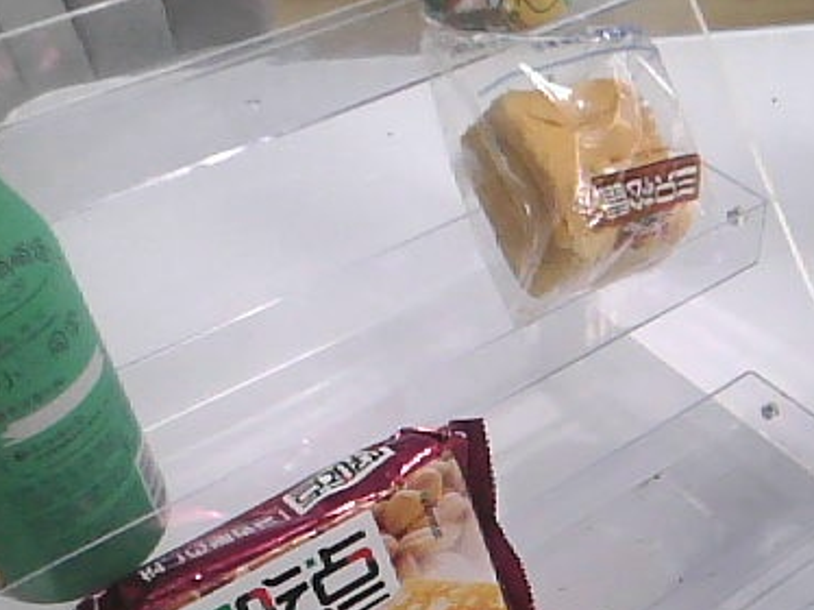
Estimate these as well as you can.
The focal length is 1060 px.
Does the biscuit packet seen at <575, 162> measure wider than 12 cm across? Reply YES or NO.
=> NO
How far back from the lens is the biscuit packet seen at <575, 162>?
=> It's 394 mm away.
